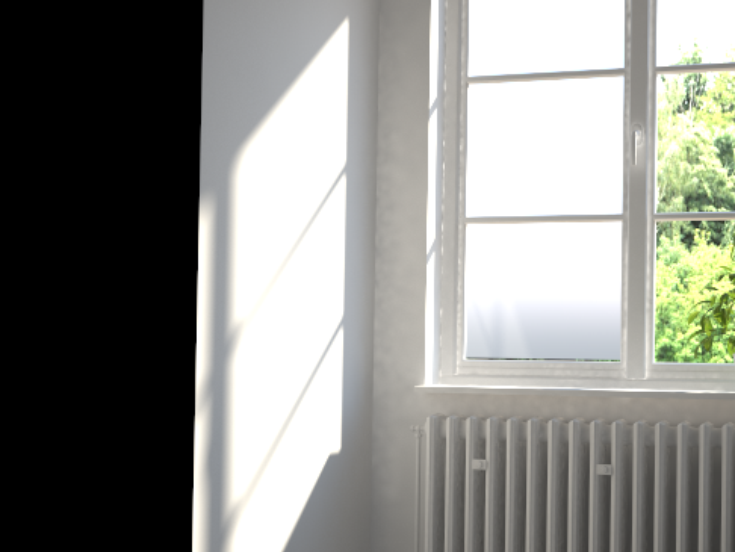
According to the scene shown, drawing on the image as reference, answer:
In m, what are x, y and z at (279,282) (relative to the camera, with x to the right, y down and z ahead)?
(-0.24, 0.02, 3.66)

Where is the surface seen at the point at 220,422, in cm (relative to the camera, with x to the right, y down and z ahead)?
(-37, 36, 334)

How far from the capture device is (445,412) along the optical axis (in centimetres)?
421

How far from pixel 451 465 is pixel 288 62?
1287mm

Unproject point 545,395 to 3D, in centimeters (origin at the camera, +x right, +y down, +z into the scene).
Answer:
(55, 37, 409)

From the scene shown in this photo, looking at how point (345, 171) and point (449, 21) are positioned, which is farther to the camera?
point (449, 21)

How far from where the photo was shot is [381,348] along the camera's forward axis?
4.30 m

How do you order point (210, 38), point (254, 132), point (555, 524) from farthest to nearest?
1. point (555, 524)
2. point (254, 132)
3. point (210, 38)

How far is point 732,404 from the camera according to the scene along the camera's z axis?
3.88 meters

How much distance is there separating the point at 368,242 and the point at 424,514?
881mm

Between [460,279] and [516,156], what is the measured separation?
440 millimetres

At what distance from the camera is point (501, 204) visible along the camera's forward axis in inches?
173

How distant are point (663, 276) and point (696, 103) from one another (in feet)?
5.31

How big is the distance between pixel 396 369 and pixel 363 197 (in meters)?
0.56

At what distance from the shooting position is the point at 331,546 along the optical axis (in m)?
3.99

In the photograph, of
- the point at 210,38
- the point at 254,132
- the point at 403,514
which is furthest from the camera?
the point at 403,514

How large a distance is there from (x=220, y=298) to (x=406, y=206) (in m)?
1.11

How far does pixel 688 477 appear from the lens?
3844 millimetres

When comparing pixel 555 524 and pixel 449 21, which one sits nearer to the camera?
pixel 555 524

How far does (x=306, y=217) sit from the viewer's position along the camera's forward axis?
383cm

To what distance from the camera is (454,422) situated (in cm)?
404

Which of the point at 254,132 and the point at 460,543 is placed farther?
the point at 460,543

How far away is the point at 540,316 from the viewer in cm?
431
